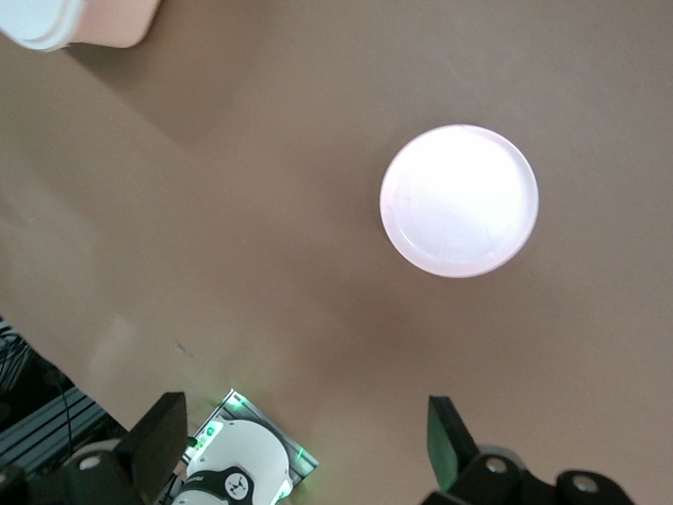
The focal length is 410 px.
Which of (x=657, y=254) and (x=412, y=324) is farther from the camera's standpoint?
(x=412, y=324)

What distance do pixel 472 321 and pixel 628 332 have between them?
0.183m

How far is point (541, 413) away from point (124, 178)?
2.335ft

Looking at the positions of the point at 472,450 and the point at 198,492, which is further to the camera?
the point at 198,492

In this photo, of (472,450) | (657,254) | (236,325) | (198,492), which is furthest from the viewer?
(236,325)

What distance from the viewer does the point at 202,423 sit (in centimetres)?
74.6

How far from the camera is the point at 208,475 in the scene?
0.594 metres

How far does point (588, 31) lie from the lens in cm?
43.1

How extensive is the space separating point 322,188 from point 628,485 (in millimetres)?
573

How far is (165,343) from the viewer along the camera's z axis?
72.2cm

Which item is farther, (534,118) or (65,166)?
(65,166)

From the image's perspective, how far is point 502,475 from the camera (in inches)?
3.93

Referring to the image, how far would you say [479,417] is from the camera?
58.1 centimetres

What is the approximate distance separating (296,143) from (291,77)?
0.274 ft

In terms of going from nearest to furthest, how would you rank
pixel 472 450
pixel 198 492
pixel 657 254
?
pixel 472 450, pixel 657 254, pixel 198 492

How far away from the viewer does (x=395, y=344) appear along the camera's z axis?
0.591m

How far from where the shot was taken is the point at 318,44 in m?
0.515

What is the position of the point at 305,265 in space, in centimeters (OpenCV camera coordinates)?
(-4.6, 1.9, 60.1)

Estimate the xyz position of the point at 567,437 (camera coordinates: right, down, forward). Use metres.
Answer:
(0.313, 0.251, 0.552)

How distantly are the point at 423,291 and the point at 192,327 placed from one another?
1.288ft

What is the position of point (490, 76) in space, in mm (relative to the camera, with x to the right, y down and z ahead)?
(176, -202, 469)

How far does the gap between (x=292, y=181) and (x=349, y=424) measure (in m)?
0.389

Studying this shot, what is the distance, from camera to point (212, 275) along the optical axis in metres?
0.654
